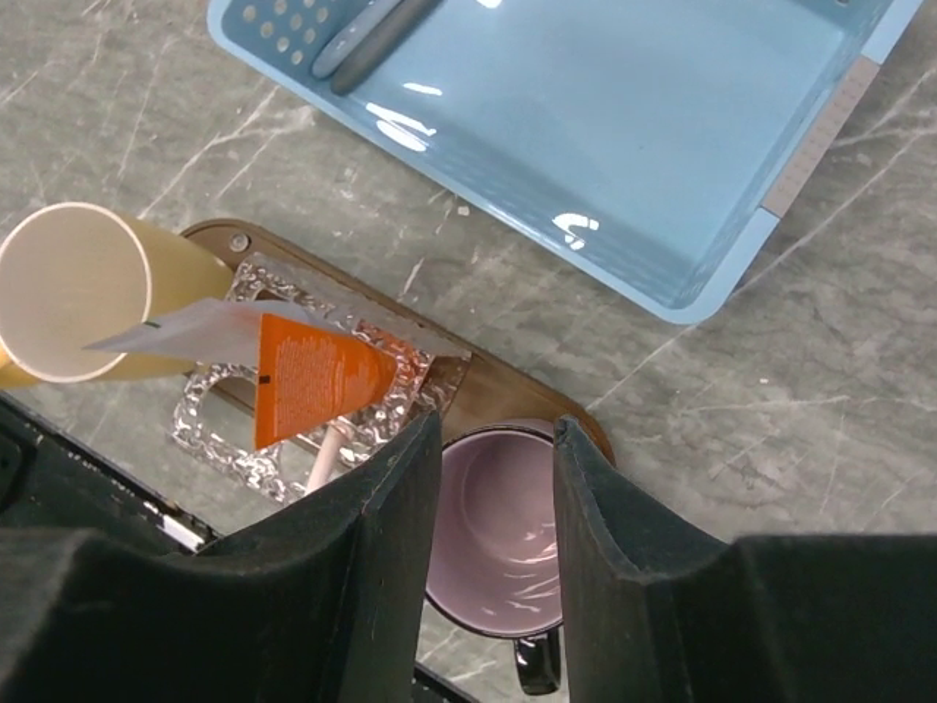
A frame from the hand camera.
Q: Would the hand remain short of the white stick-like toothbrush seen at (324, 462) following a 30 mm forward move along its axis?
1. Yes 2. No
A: 1
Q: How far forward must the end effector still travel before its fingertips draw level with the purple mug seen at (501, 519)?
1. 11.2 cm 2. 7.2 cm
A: 2
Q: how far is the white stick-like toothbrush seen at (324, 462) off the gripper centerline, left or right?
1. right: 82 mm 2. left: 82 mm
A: 2
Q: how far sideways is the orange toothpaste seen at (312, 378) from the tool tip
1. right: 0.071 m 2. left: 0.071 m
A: 2
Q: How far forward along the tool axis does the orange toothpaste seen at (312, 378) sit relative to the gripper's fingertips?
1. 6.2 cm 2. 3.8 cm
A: 1
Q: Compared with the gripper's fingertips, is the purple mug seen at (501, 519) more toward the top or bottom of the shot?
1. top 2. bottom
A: 2
